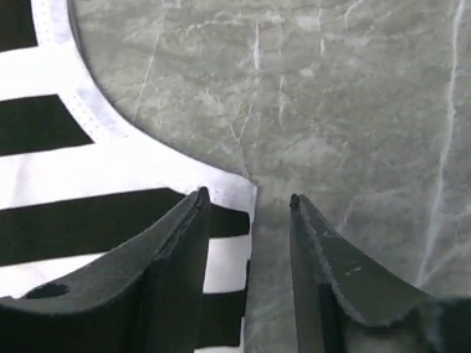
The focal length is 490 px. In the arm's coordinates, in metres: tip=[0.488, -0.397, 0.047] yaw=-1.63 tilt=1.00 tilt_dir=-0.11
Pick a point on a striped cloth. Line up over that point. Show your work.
Striped cloth: at (11, 177)
Spot straight below the gripper: (246, 204)
Gap right in the picture ≈ -0.084 m
Gap up in the picture ≈ 0.009 m
Picture right, in the arm's axes = (cos(yaw), sin(yaw)) = (cos(-1.63), sin(-1.63)) = (-0.059, -0.998)
Picture up, in the arm's axes = (-sin(yaw), cos(yaw)) = (0.998, -0.059)
Move = gap right × picture right + gap up × picture up = -0.084 × (-0.059, -0.998) + 0.009 × (0.998, -0.059) = (0.014, 0.083) m
New position = tip + move = (0.488, -0.397) + (0.014, 0.083) = (0.502, -0.314) m
Length of the move = √(0.014² + 0.083²) = 0.084 m
Lined up before the move (within 0.02 m)? 0.084 ≥ 0.02, so no
